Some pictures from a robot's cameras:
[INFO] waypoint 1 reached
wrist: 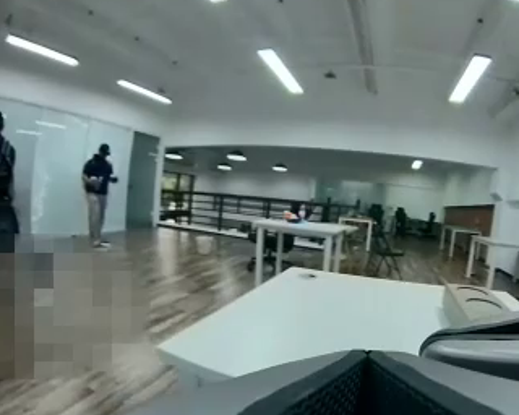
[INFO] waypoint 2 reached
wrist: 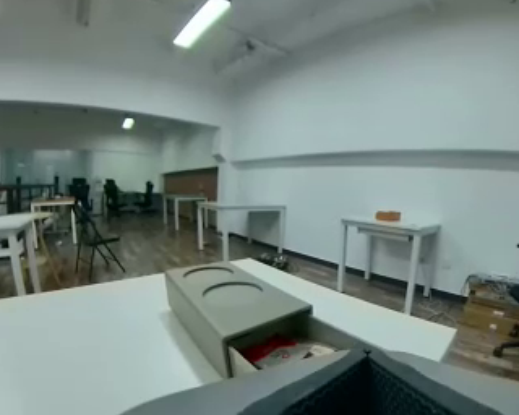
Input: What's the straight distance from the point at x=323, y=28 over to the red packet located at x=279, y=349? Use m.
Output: I'd say 3.60 m.
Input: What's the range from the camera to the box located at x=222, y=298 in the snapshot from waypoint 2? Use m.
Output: I'd say 0.31 m.
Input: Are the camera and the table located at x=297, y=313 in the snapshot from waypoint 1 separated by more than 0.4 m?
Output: Yes
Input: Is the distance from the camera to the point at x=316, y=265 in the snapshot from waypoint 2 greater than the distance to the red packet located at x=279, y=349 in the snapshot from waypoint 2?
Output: Yes
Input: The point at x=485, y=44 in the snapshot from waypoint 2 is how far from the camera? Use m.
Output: It's 1.35 m away.
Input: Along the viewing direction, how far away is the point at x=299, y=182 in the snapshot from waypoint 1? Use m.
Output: Estimated at 5.79 m.
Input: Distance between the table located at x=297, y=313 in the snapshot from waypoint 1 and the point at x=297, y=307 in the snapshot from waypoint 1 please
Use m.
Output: Close to 0.04 m.
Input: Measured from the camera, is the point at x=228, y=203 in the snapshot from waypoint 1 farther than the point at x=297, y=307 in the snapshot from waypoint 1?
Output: Yes
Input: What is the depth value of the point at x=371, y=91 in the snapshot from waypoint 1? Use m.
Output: The depth is 4.24 m.
